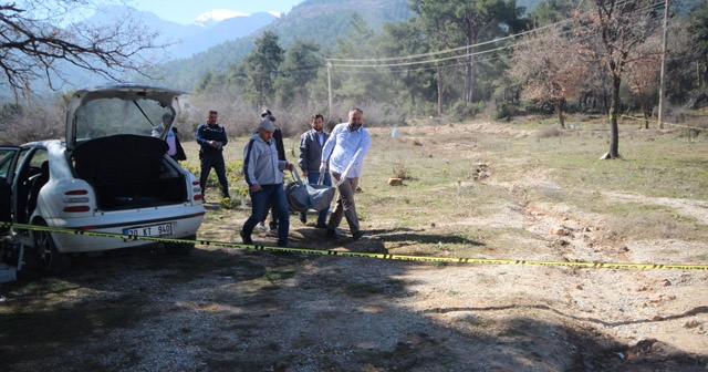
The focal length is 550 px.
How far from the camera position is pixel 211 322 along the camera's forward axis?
4.64 metres

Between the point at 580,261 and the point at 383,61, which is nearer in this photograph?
the point at 580,261

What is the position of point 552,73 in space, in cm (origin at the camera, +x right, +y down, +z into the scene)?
(1296, -733, 3594)

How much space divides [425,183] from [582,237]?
5.46 m

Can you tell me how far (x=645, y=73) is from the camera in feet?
90.6

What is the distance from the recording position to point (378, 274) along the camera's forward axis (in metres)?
6.30

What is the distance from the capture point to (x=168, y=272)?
6340mm

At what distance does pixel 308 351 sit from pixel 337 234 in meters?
4.12

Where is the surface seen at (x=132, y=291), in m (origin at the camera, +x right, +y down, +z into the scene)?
(-2.27, 1.08, 5.64)

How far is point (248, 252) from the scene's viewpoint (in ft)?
23.9

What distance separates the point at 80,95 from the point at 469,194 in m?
7.81

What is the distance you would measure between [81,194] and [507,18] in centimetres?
5544

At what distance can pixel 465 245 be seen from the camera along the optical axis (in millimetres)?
7543

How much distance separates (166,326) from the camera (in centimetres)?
455

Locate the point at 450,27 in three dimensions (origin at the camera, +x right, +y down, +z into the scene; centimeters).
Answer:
(1053, -1726, 5988)

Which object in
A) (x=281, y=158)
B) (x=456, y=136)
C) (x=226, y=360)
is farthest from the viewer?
(x=456, y=136)

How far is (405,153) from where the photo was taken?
22.6 metres

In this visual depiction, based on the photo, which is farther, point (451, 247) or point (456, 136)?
point (456, 136)

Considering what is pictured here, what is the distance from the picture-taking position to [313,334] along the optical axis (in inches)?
171

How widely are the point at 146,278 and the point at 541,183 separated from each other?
9.79 m

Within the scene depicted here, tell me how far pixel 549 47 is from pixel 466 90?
23606 millimetres

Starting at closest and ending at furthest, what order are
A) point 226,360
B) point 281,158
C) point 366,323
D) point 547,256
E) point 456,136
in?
point 226,360
point 366,323
point 547,256
point 281,158
point 456,136

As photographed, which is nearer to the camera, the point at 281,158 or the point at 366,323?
the point at 366,323
